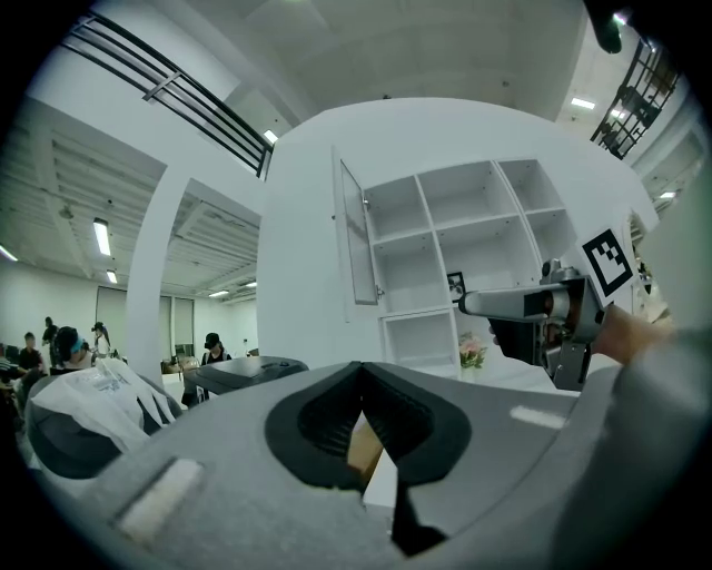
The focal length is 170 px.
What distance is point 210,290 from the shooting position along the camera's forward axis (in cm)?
379.3

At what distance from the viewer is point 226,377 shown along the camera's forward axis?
54.6 centimetres

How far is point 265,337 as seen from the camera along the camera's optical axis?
1237mm

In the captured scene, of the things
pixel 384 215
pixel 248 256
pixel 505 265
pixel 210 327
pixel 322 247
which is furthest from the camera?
pixel 210 327

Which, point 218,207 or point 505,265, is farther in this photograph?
point 218,207

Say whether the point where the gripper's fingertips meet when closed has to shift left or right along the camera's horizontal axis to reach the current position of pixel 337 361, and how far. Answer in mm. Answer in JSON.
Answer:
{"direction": "left", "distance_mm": 131}

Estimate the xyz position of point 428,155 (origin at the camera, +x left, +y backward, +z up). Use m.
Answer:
(-0.481, -0.927, 0.861)

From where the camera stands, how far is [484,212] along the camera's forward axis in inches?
30.32

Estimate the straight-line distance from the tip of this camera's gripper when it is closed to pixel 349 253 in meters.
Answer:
0.40

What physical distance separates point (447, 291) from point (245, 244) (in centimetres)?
275.4

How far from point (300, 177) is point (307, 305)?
116.5cm

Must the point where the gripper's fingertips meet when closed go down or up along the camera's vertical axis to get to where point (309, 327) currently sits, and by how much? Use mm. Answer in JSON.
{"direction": "down", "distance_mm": 251}

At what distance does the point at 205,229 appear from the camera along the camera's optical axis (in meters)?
1.69

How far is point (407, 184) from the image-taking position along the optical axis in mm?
767

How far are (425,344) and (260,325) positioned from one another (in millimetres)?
1258

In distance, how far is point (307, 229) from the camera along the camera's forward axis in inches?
47.70

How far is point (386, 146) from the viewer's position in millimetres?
1059

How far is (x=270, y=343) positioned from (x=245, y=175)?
1595 mm

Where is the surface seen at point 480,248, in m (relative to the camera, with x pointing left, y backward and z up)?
(-0.640, -0.759, 0.177)

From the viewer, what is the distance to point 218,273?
3.13 metres

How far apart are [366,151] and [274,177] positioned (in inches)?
42.30

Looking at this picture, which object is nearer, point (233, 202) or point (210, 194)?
point (210, 194)

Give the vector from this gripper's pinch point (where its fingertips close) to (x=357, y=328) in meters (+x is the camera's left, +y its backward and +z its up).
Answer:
(0.008, -0.847, -0.218)

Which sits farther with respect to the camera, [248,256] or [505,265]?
[248,256]

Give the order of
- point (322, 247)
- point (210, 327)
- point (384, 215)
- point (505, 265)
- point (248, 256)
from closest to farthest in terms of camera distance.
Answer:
point (505, 265) < point (384, 215) < point (322, 247) < point (248, 256) < point (210, 327)

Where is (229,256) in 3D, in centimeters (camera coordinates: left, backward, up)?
(225.0, -252.4, 45.6)

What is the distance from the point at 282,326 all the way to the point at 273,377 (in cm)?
64.0
